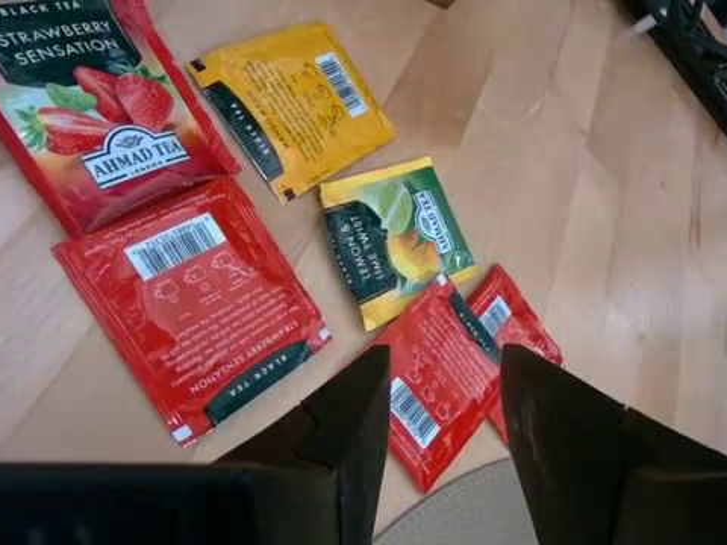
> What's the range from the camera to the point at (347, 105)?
The depth is 228 millimetres.
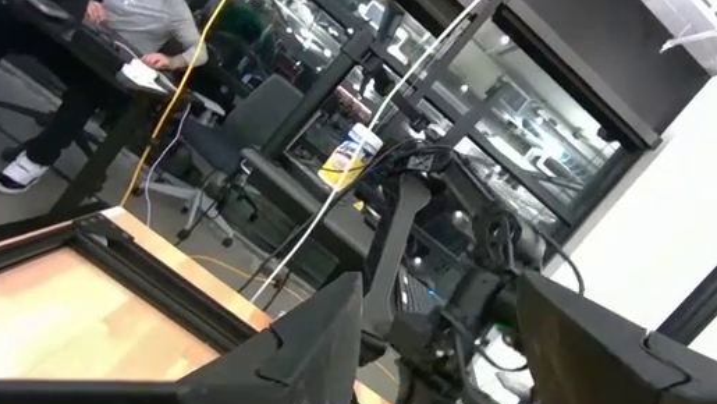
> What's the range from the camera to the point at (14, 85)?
The depth is 2730 millimetres.
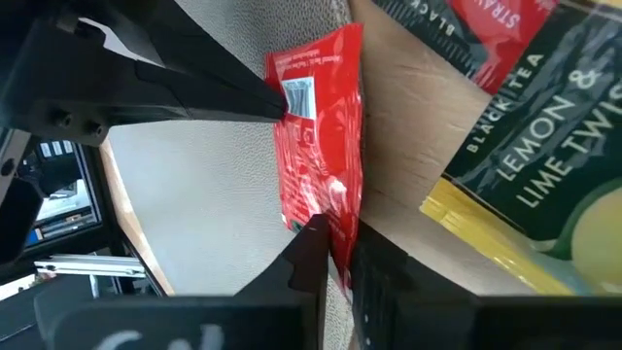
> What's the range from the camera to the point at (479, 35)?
The depth is 68 millimetres.
